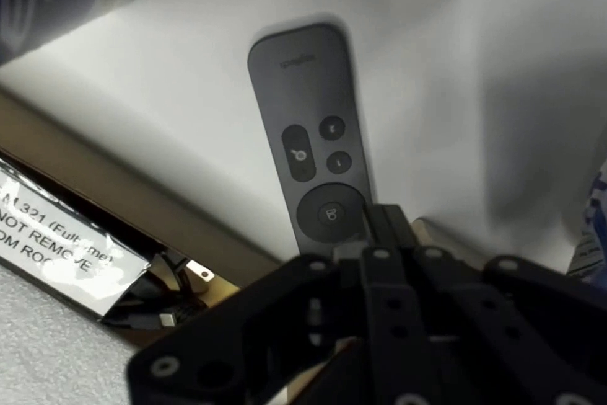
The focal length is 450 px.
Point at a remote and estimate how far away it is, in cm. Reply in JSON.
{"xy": [301, 92], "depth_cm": 21.8}
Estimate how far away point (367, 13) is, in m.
0.206
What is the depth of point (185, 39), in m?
0.206
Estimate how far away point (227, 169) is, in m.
0.238
